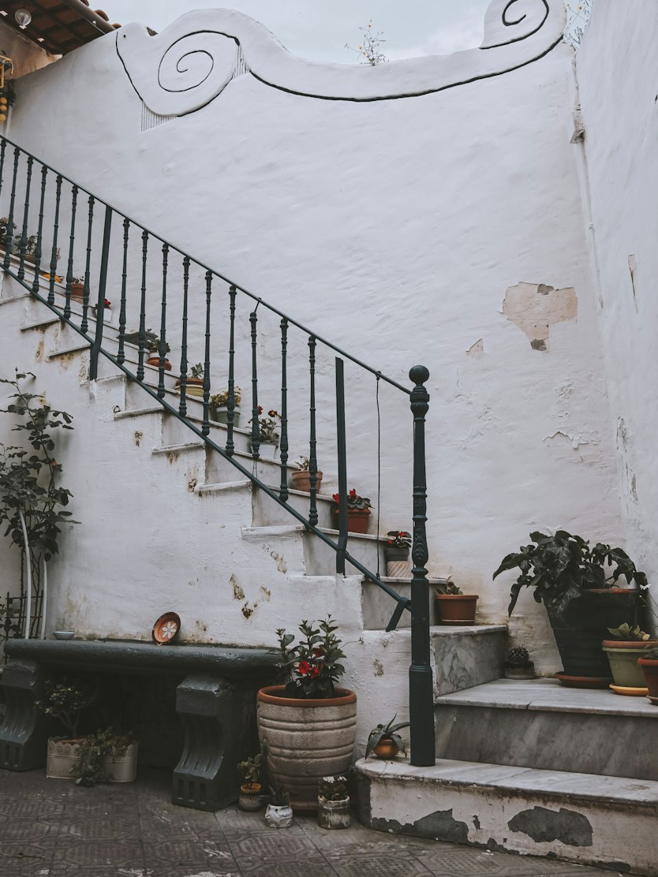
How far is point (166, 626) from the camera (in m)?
3.549
